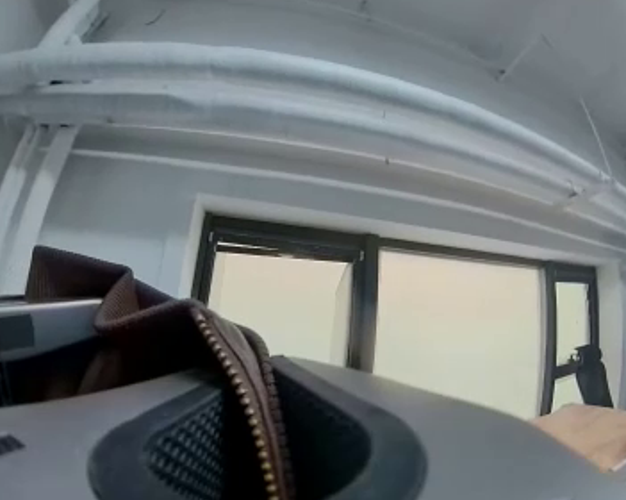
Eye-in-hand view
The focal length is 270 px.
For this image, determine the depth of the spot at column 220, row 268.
1.37 m
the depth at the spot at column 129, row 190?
1.01 m
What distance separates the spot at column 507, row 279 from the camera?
1.77 m
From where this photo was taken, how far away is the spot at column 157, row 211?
1.03 m
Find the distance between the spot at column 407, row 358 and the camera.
1.49 m
